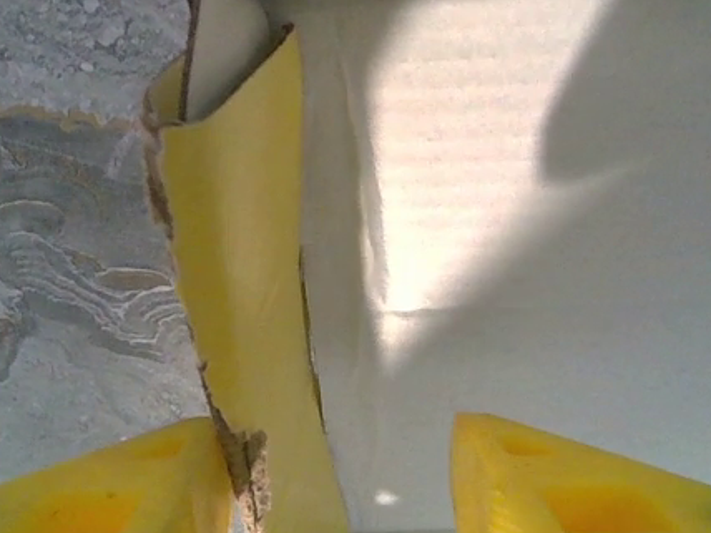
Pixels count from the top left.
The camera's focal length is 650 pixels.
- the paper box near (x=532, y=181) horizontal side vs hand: Right
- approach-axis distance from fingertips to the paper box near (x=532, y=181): 5.9 cm
